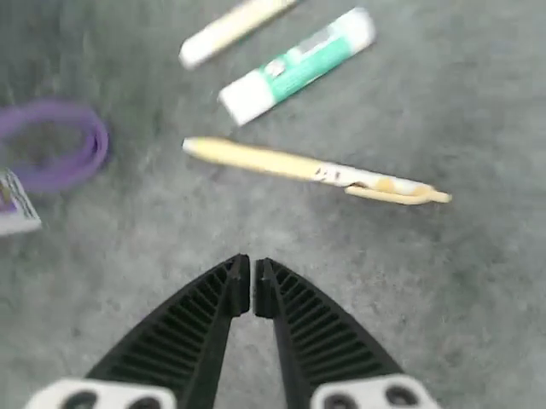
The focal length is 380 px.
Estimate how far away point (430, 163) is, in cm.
22.9
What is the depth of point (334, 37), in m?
0.207
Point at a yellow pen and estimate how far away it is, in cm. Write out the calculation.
Position in the image: (307, 169)
Edge pixels: (182, 143), (448, 202)
Size in pixels = sqrt((448 - 182)**2 + (202 - 143)**2) = 272 px
Physical size ~ 15.8 cm
Depth = focal length * physical size / size in pixels = 380 * 15.8 / 272 = 22.1 cm
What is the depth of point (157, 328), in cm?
9.4
